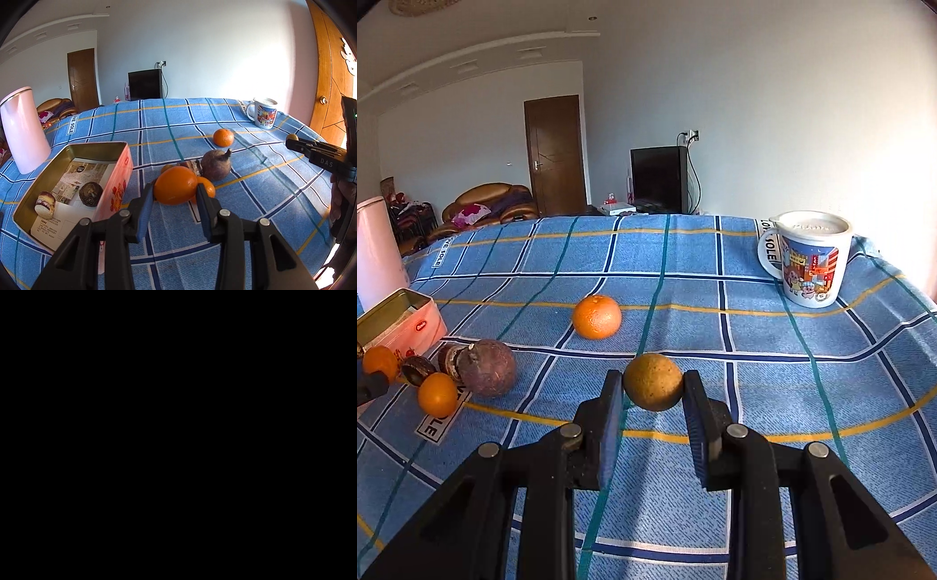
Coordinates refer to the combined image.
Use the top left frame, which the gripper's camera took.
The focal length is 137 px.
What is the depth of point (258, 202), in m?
0.162
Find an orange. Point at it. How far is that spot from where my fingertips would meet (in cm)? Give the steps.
Where the fingertips would meet: pixel (174, 187), depth ≈ 13.1 cm
Orange: pixel (175, 185), depth ≈ 11.1 cm
Forward = object depth − fingertip depth = 11.1 − 13.1 = -2.0 cm
Right of the fingertips ≈ 0.1 cm
Down from the fingertips ≈ -0.7 cm
Distance = √(forward² + right² + down²) = √((-2.0)² + 0.1² + (-0.7)²) = 2.1 cm
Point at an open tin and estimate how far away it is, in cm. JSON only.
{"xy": [116, 170], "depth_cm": 16.2}
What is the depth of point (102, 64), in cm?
279.4
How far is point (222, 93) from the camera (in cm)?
118.6
